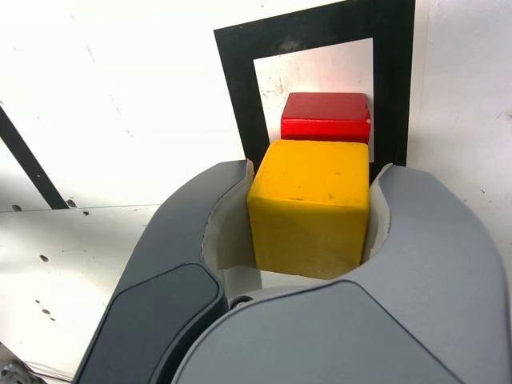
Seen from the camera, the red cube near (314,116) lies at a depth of 14 centimetres.
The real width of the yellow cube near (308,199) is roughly 4 centimetres.
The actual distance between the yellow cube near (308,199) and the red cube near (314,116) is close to 6 centimetres.
